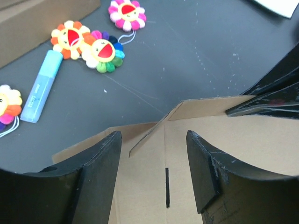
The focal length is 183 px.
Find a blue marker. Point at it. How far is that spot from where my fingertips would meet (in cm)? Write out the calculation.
Where the fingertips would meet: at (153, 135), depth ≈ 14.9 cm
Blue marker: at (42, 86), depth ≈ 27.0 cm
Ahead = object depth - fingertip depth = 27.0 - 14.9 = 12.1 cm
Right of the fingertips ≈ -16.4 cm
Down from the fingertips ≈ -5.8 cm
Straight-line distance = √(ahead² + right² + down²) = √(12.1² + (-16.4)² + (-5.8)²) = 21.2 cm
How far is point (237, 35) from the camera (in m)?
0.39
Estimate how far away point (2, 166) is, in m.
0.24
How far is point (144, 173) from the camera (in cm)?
22.0
